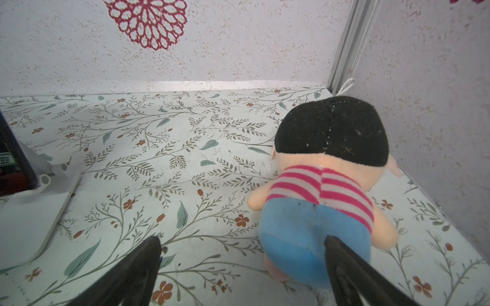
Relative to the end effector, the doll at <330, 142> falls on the right.
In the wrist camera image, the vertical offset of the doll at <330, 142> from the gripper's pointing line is 2.3cm up.
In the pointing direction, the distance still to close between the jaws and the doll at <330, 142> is 7.5cm.
